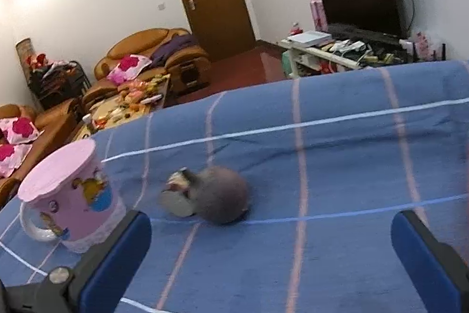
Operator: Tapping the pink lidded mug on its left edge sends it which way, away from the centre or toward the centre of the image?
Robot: Toward the centre
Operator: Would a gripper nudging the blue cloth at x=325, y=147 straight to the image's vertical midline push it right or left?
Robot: Left
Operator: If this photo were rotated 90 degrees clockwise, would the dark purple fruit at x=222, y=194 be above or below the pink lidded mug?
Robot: Below
